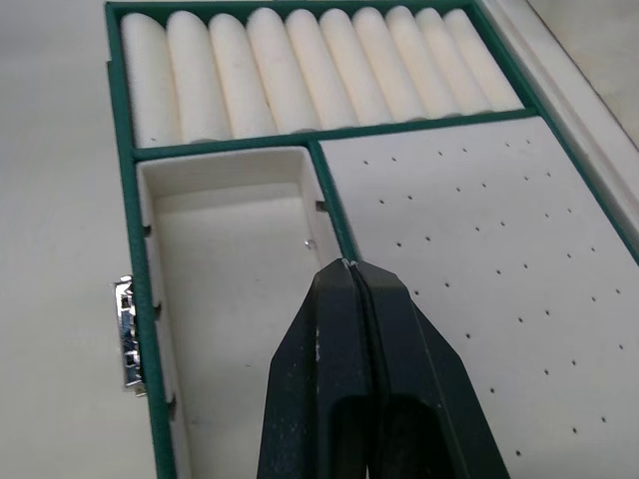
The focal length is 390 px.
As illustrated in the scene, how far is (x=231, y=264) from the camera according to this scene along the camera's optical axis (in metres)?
0.119

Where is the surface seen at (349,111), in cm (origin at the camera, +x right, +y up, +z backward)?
(1.1, 4.5, -13.8)

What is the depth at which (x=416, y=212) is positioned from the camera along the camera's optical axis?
120mm

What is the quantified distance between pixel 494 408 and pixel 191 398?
0.080m

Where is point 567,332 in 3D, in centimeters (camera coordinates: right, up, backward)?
(7.2, -2.7, -11.1)

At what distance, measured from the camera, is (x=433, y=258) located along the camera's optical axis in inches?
4.53

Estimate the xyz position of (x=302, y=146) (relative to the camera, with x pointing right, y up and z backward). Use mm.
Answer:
(-5, 30, -125)

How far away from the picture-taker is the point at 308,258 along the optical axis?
0.123 m

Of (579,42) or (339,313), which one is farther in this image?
(579,42)

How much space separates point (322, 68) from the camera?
5.61 inches

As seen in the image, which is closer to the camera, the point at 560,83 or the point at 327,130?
the point at 327,130

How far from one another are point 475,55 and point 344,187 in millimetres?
91

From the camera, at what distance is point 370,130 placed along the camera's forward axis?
5.18 inches

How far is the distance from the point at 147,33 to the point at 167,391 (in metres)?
0.119

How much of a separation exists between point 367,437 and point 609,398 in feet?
0.279

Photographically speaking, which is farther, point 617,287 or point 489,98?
point 489,98

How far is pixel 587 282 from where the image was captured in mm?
117

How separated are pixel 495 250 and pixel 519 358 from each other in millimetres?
32

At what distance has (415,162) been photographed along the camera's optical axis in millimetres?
128

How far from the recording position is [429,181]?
125 millimetres

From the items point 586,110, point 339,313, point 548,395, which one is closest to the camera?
point 339,313

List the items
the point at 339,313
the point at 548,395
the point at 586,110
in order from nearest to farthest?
1. the point at 339,313
2. the point at 548,395
3. the point at 586,110

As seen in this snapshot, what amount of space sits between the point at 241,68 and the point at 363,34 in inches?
2.08
